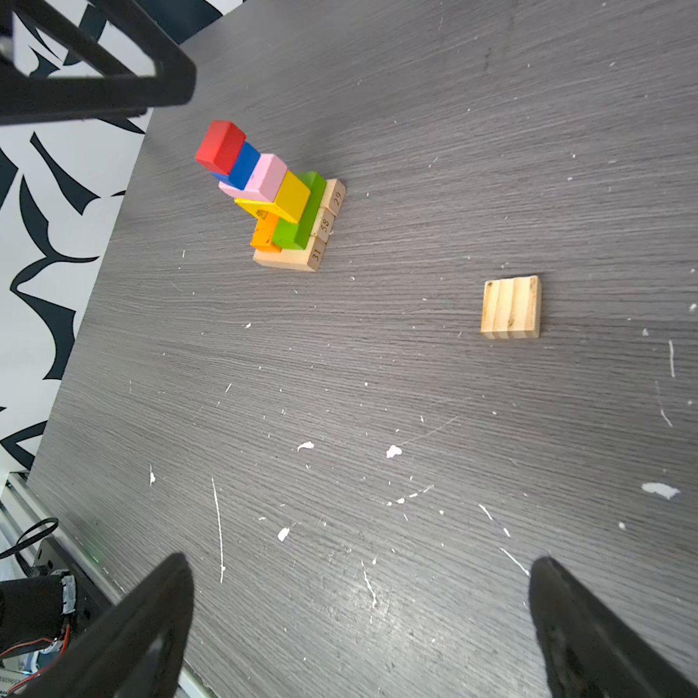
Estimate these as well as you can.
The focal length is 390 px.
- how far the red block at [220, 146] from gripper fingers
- Estimated at 0.268 metres.
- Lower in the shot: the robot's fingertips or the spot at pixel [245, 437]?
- The robot's fingertips are lower in the shot.
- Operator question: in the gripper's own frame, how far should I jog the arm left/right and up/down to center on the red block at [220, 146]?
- It's 0.094 metres to the left and 0.084 metres up.
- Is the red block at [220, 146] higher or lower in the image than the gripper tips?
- In the image, the red block at [220, 146] appears higher than the gripper tips.
